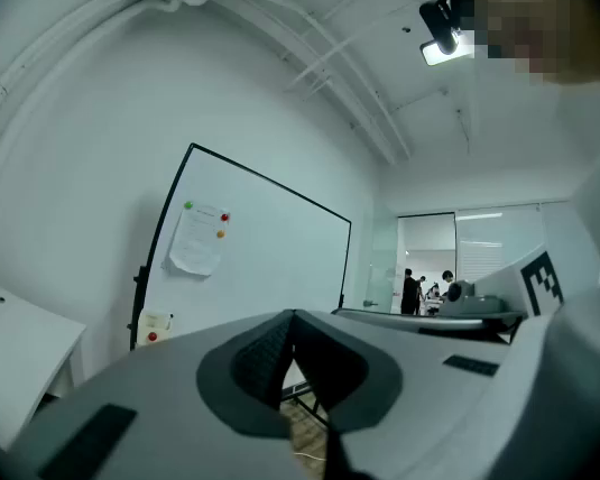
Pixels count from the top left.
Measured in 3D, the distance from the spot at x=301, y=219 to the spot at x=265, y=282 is 0.424 metres.
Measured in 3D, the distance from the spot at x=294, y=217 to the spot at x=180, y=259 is 0.638 metres.
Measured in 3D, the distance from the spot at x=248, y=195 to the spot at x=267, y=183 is 0.139 metres.
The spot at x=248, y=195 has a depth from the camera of 0.799 metres.
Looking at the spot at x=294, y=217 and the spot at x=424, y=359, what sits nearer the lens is the spot at x=424, y=359.
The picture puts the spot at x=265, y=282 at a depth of 0.856 metres.
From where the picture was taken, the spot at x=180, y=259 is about 0.578 metres away.
